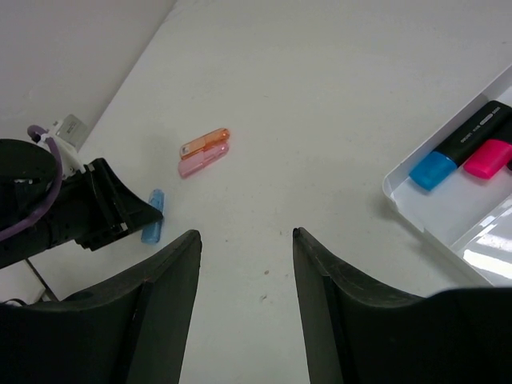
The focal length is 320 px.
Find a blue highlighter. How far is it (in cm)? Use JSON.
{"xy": [461, 144], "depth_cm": 28.8}
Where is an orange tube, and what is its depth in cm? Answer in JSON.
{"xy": [219, 135], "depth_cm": 45.7}
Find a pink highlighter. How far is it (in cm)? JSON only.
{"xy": [194, 163], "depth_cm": 46.0}
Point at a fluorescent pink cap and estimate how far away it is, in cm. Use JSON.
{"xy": [493, 155], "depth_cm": 27.0}
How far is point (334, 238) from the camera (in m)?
0.33
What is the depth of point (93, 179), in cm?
35.8
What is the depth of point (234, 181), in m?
0.42
